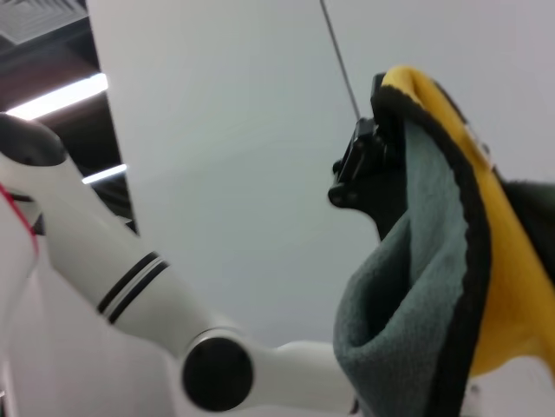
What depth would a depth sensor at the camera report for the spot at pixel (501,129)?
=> 75.9 cm.
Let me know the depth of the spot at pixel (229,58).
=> 89.1 cm.
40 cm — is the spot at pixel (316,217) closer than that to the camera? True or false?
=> False.
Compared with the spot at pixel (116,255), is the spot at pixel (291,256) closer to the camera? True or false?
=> False.
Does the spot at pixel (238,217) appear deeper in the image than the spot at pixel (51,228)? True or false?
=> True.
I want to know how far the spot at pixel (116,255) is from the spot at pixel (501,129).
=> 56.4 cm.
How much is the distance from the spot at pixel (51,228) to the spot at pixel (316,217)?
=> 42.2 cm.
